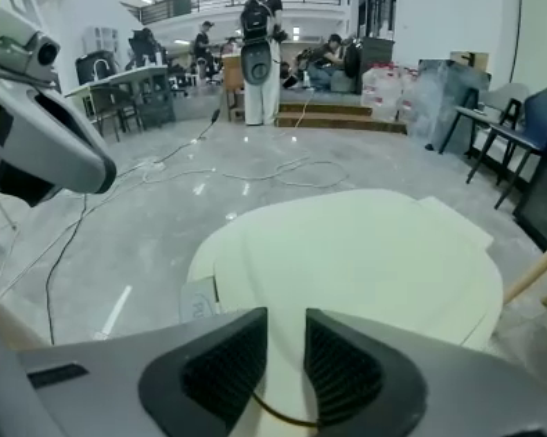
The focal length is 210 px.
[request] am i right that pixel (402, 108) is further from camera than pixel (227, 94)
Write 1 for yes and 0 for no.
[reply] 0
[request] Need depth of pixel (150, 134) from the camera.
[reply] approximately 2.17 metres
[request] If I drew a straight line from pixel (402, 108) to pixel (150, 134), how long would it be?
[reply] approximately 2.92 metres
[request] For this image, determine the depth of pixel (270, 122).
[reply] approximately 2.15 metres
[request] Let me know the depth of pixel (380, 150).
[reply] approximately 1.52 metres
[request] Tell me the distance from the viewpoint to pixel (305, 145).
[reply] approximately 1.59 metres
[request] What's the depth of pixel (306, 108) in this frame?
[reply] approximately 2.23 metres
